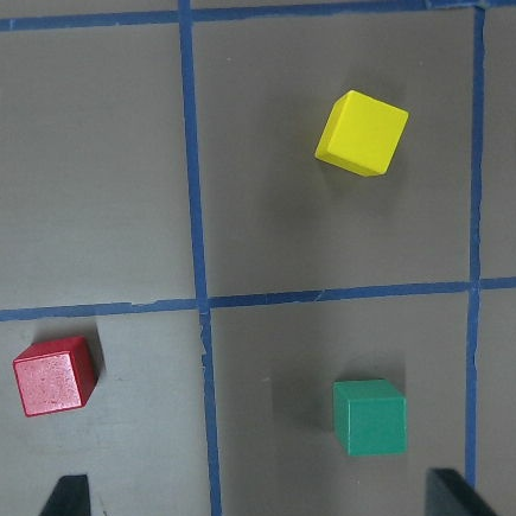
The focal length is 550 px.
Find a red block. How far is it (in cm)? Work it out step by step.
Position in the image: (56, 376)
Edges: (17, 383), (93, 368)
Apparent size = √((93 - 17)² + (383 - 368)²) = 77 px
Physical size ≈ 6.5 cm
Distance from the camera = focal length × physical size / apparent size = 550 × 6.5 / 77 = 46.4 cm
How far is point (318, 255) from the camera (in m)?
0.483
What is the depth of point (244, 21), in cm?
45.2
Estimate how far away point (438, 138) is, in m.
0.471
